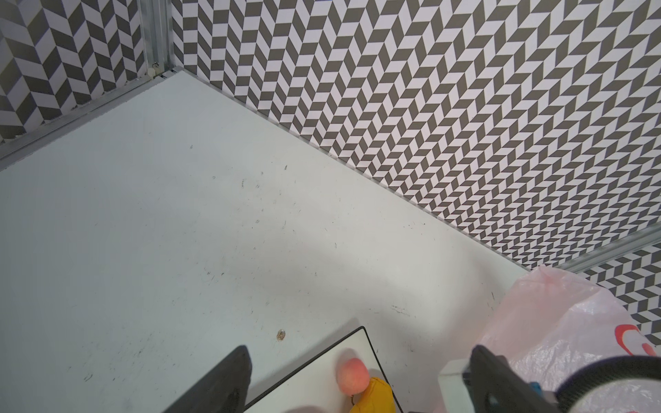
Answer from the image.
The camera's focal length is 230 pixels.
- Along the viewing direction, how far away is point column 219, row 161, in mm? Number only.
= 395
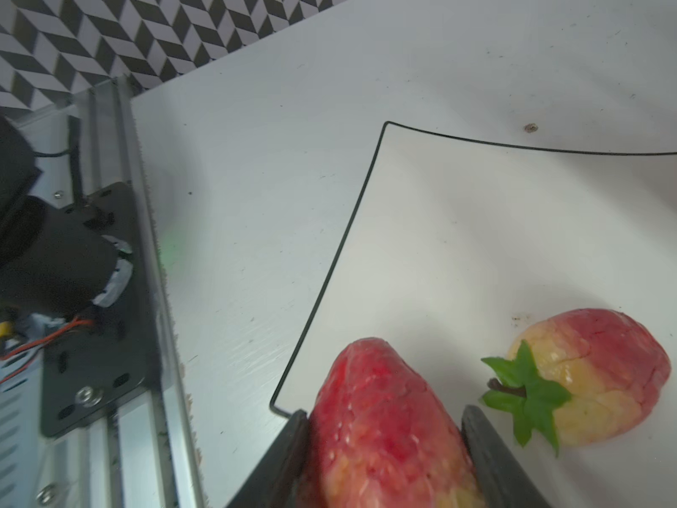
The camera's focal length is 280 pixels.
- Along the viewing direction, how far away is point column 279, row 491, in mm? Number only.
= 62
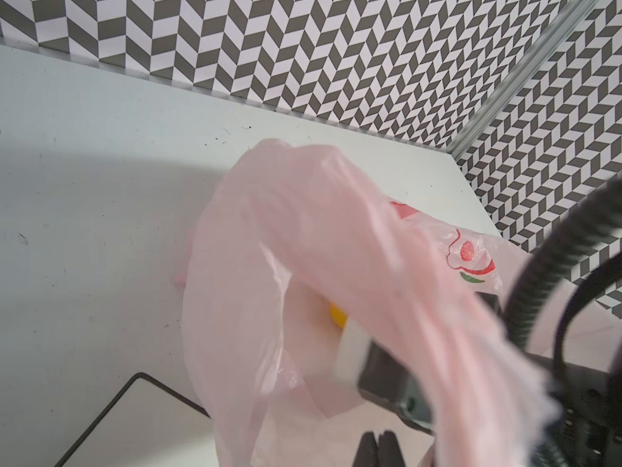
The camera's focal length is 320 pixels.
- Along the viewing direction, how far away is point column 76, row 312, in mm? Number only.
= 267
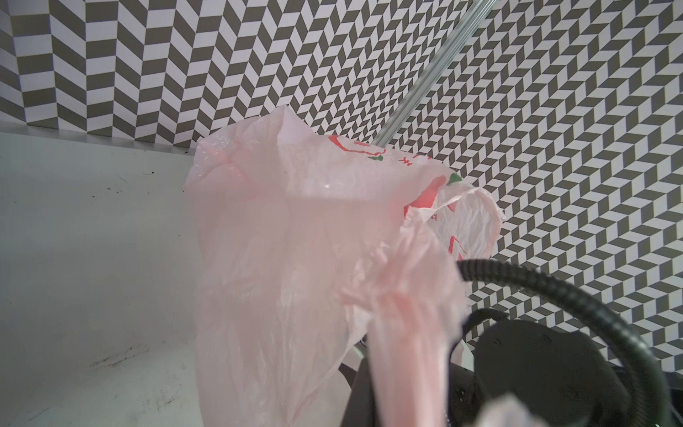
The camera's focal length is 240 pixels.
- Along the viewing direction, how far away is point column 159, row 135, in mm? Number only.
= 385
